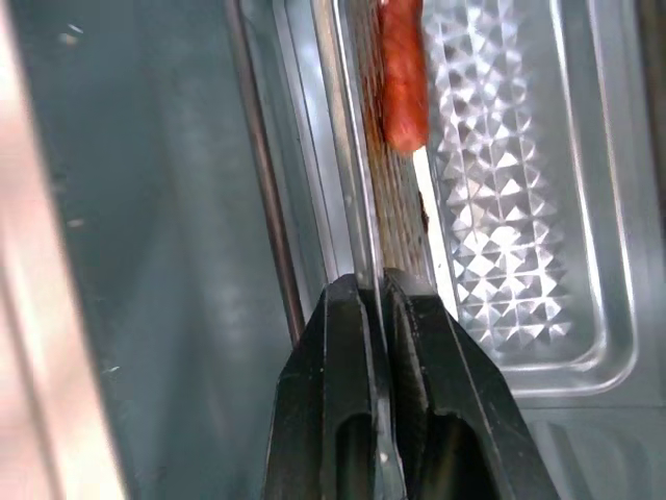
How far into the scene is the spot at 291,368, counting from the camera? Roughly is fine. 0.06 meters
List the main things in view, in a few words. sausage, perforated metal rack, textured metal tray, black gripper fingers, metal rod
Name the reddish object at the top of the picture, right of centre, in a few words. a sausage
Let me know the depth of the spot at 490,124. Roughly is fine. 0.23 meters
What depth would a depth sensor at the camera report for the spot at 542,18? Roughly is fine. 0.21 meters
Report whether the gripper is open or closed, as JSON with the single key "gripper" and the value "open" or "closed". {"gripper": "closed"}
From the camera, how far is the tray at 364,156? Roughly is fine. 0.08 meters
